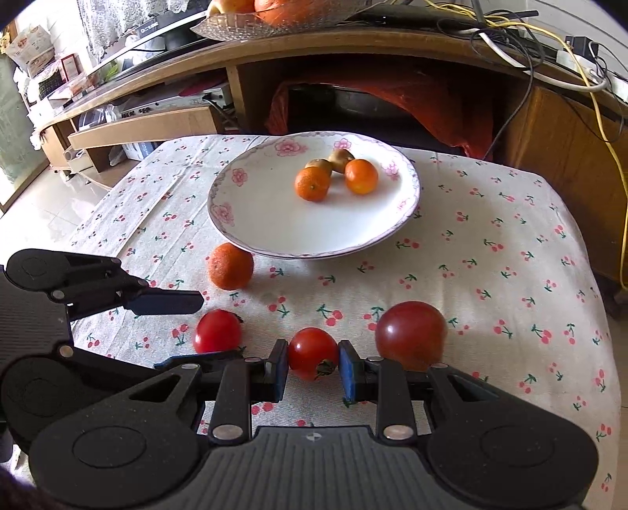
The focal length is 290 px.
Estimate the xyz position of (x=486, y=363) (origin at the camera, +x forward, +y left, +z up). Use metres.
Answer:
(0.158, -0.109, -0.056)

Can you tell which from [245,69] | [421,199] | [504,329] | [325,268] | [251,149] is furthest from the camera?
[245,69]

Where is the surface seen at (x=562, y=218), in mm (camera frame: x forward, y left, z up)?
(218, -257, 60)

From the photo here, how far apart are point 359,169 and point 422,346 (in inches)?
6.47

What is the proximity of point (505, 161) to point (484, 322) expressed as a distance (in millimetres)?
332

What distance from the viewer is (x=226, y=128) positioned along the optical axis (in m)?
0.384

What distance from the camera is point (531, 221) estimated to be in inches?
8.81

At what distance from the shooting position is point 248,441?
5.5 centimetres

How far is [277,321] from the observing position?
19.8cm

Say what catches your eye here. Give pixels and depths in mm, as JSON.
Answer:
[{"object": "curved wooden cabinet", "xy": [353, 51], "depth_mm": 265}, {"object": "floral porcelain plate", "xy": [251, 219], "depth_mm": 250}, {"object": "small glossy tomato", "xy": [313, 352], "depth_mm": 131}, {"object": "cherry-print cloth", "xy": [490, 251], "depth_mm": 212}]

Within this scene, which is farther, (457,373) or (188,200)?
(188,200)

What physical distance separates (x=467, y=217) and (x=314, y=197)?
0.141 metres

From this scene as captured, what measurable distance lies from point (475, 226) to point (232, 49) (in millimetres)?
355

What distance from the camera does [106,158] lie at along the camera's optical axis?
28.54 inches

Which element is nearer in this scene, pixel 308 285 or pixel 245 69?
pixel 308 285

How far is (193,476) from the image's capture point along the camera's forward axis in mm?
41

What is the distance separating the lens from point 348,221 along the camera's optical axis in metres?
0.240

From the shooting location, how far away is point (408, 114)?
0.378 meters
